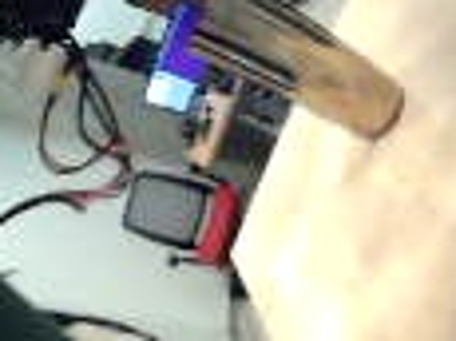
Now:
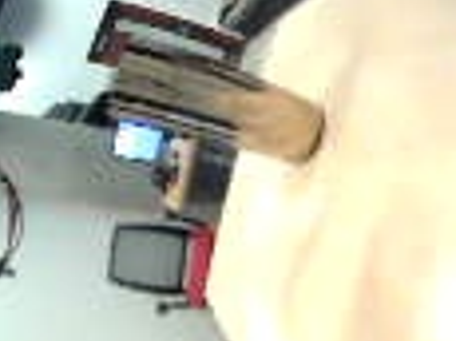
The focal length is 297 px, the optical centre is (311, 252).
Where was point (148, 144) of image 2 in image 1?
[182, 95]
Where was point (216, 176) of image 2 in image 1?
[245, 137]
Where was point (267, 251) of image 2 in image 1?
[315, 222]
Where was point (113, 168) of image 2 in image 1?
[142, 114]
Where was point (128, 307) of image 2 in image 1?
[138, 256]
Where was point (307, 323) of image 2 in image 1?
[355, 300]
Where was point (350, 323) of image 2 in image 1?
[408, 308]
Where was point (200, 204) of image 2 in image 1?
[228, 162]
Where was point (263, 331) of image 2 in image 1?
[300, 301]
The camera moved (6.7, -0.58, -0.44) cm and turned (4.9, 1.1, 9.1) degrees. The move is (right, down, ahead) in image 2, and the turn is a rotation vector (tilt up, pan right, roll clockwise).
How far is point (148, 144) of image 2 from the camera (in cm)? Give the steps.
Match in image 1: (182, 95)
Lens distortion: too large to triangulate
Depth by eye ≈ 186.3 cm
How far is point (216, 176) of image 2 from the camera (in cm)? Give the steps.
Match in image 1: (245, 137)
Lens distortion: too large to triangulate
Depth by eye ≈ 227.4 cm
